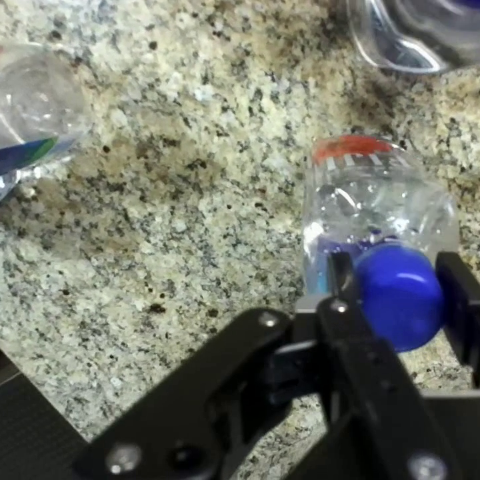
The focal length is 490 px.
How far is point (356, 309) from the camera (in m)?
0.131
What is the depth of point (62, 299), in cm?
36.5
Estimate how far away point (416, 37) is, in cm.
16.4
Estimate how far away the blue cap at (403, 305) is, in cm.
15.4
